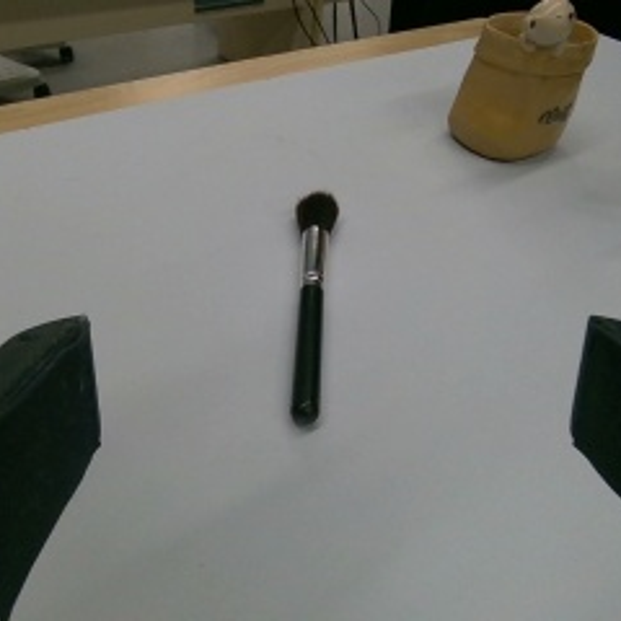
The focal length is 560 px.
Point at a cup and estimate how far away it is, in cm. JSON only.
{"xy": [521, 81], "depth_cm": 35.3}
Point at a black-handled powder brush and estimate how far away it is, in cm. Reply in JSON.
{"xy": [316, 210], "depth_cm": 30.8}
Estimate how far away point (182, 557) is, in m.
0.182
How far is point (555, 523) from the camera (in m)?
0.197
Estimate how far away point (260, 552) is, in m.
0.185
